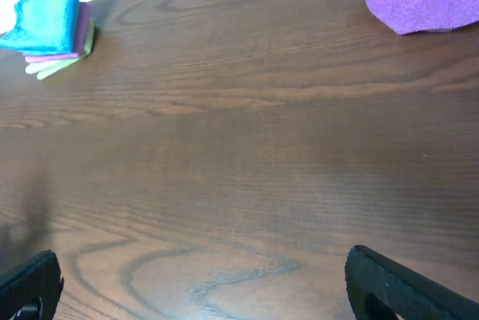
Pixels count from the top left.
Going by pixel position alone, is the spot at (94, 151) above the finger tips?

yes

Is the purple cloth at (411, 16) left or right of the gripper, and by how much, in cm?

21.7 centimetres right

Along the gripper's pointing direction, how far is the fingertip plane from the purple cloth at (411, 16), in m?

0.263 metres

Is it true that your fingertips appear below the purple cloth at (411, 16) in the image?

yes

